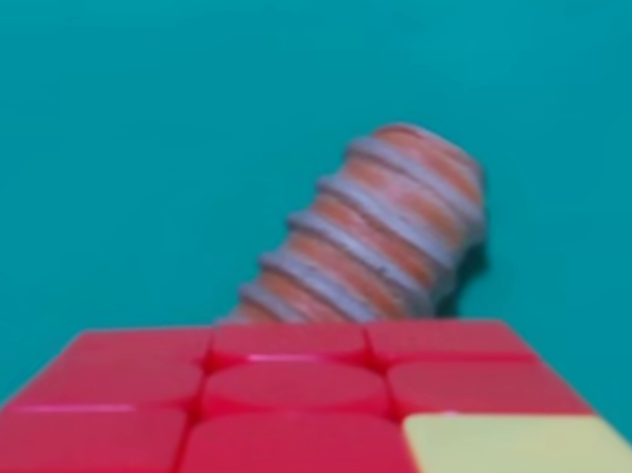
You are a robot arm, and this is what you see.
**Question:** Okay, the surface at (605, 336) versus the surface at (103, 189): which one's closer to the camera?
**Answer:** The surface at (605, 336)

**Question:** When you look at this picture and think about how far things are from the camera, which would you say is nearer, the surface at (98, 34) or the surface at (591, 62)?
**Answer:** The surface at (591, 62)

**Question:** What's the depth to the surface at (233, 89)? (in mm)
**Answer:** Approximately 420 mm

